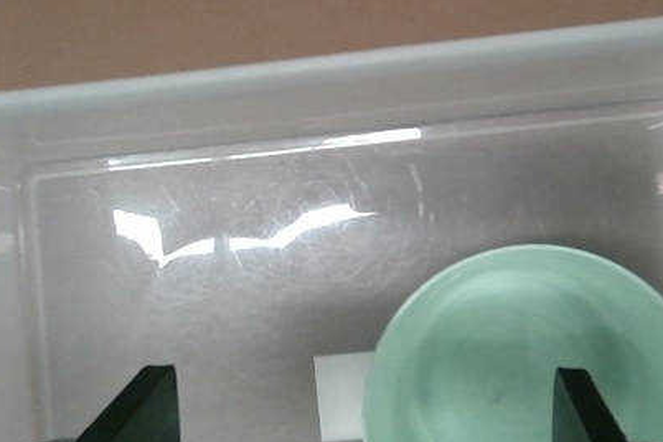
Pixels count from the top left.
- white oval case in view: false
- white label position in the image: (343, 396)
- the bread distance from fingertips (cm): bread not found
